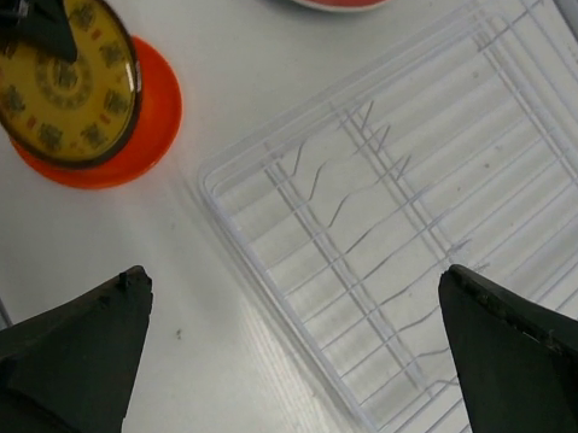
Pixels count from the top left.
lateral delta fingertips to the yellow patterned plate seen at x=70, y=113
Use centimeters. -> left 17.7 cm
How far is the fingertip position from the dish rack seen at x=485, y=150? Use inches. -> ~17.7 in
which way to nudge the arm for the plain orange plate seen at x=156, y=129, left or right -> left
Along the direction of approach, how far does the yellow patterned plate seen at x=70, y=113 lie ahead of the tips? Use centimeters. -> ~22.5 cm
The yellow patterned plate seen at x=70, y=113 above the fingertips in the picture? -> yes
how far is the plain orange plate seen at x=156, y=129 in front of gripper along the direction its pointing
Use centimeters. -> ~26.6 cm
